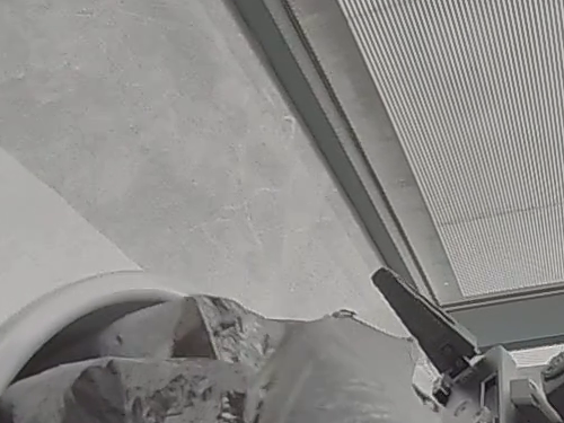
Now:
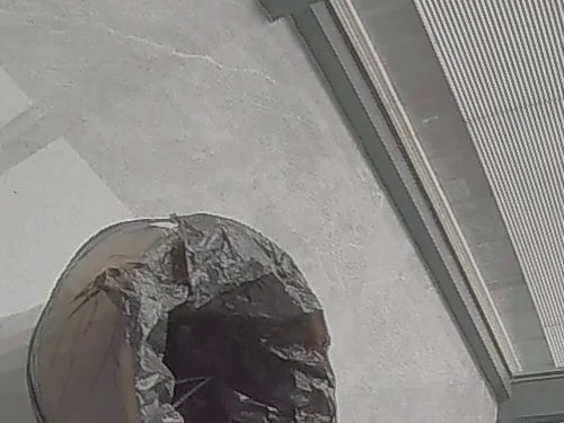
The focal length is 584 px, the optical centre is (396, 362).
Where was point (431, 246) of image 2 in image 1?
[353, 177]
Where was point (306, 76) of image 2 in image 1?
out of view
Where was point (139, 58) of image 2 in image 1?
out of view
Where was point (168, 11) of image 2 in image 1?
out of view
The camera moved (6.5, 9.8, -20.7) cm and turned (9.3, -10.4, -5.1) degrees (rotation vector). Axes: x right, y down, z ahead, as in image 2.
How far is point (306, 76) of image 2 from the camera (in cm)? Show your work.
Match in image 1: out of view, so can't triangulate
Estimated depth ≈ 98.9 cm
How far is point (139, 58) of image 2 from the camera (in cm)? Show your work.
Match in image 1: out of view, so can't triangulate
Estimated depth ≈ 62.3 cm
